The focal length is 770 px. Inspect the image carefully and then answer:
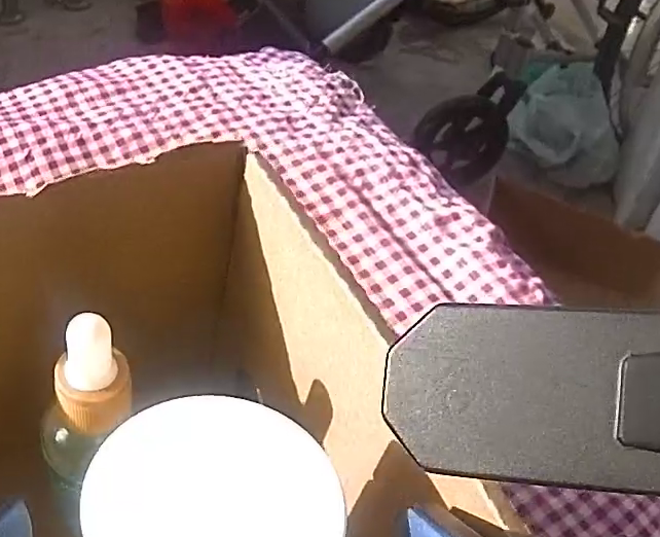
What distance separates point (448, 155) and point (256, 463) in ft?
3.285

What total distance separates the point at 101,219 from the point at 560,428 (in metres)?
0.151

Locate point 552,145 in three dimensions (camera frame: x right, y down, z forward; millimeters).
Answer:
(344, -190, 1146)

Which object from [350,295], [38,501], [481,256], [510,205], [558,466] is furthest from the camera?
[510,205]

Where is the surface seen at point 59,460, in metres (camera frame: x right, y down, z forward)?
(-0.073, 0.052, 0.196)

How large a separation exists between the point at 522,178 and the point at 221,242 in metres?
1.007

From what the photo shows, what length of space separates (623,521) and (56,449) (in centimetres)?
20.7

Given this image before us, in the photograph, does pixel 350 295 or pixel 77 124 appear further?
pixel 77 124

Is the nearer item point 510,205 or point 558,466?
point 558,466

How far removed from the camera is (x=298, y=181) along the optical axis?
14.41 inches

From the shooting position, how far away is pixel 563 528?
0.264 metres

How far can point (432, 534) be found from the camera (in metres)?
0.119

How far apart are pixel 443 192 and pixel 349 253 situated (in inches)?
2.94

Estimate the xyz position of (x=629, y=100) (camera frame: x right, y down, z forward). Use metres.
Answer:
(0.484, -0.272, 1.155)

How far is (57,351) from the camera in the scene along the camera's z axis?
222mm

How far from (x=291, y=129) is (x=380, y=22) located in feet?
1.754

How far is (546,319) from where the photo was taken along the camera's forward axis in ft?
0.268

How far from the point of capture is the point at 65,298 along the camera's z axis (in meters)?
0.210

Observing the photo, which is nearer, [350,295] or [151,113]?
[350,295]

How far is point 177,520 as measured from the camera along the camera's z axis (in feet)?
0.435

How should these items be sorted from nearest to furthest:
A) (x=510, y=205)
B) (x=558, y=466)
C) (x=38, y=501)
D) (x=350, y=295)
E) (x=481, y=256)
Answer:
(x=558, y=466)
(x=350, y=295)
(x=38, y=501)
(x=481, y=256)
(x=510, y=205)

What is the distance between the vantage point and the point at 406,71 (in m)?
1.372

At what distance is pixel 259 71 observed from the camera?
0.439m
